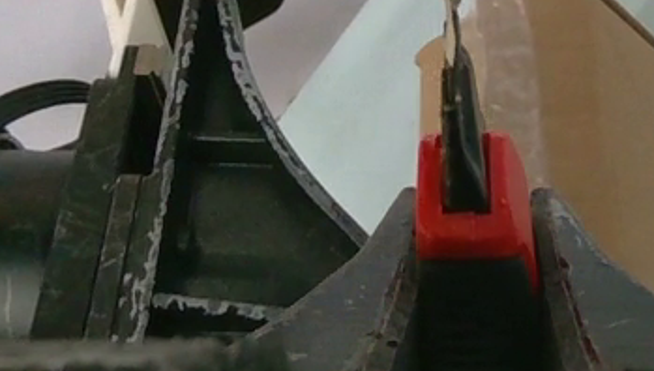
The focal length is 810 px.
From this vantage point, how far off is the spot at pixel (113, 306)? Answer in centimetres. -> The spot at pixel (113, 306) sits about 16.1 cm away.
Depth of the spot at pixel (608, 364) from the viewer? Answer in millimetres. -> I'd estimate 73 mm.
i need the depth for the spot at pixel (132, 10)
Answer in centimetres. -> Roughly 22.6 cm from the viewpoint.
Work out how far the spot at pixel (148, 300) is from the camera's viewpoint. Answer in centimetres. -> Around 16.0 cm.
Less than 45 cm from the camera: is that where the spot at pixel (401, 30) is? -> No.
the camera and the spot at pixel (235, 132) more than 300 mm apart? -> No.
